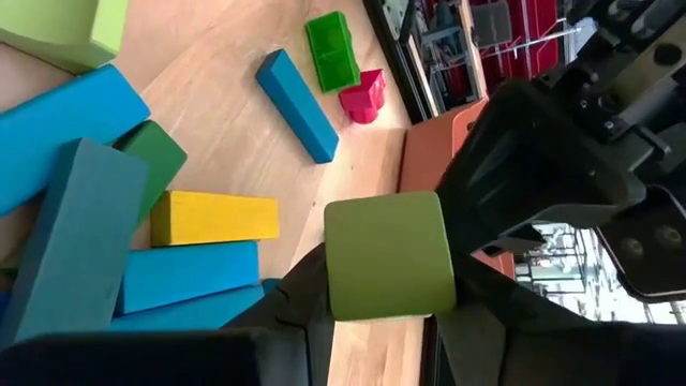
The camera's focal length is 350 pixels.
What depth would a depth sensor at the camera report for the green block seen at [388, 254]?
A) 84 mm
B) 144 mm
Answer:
A
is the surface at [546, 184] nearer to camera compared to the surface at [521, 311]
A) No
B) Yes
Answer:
A
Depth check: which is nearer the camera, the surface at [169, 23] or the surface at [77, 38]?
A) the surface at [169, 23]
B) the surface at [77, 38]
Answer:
B
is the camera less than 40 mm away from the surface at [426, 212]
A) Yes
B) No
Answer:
B
